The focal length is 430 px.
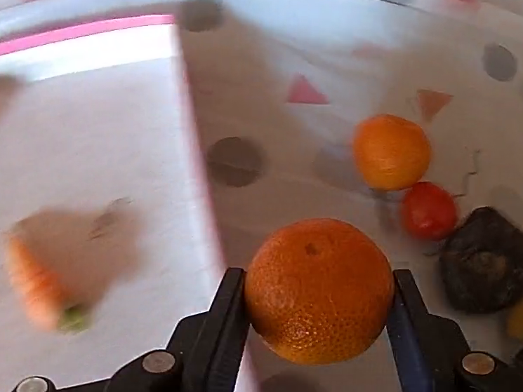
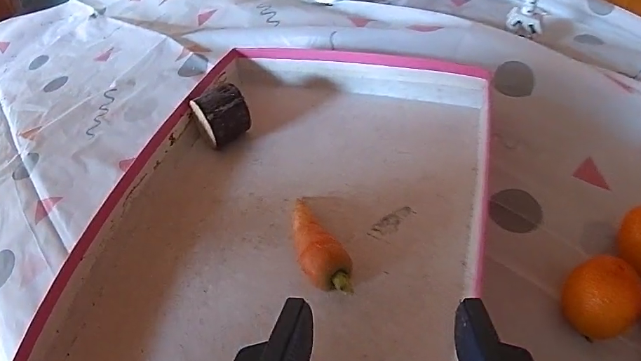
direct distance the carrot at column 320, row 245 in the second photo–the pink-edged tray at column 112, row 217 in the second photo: 0.119 m
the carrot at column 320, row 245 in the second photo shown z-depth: 0.187 m
